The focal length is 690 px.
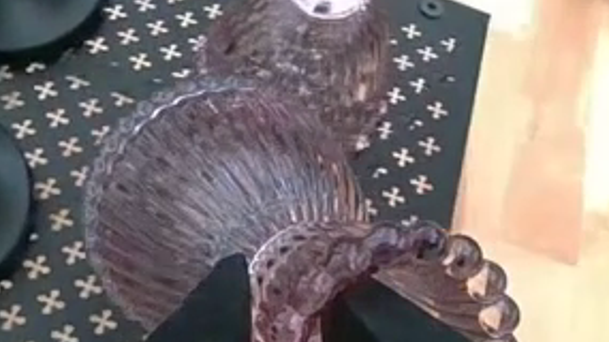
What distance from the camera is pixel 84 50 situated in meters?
0.230

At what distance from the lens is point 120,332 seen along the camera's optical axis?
191mm

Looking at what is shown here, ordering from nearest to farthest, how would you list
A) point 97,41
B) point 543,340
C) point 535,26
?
point 97,41
point 543,340
point 535,26

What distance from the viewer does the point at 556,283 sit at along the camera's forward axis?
15.55 inches

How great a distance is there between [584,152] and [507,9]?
11.2 cm

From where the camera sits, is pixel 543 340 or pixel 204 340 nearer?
pixel 204 340

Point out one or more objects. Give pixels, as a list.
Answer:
- pink glass holder (244,201)

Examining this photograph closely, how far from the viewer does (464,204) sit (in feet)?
1.324

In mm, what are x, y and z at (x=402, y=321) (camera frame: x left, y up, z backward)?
(-11, -18, -82)

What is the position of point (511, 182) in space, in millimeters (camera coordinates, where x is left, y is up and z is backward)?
(-119, -7, -418)

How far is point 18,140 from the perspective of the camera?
209mm

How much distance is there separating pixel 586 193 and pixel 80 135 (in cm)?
32.0

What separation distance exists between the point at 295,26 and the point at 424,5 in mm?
92

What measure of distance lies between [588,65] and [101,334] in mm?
396

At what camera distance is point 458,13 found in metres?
0.279

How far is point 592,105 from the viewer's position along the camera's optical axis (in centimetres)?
46.3

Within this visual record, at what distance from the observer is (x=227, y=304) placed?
0.279 feet
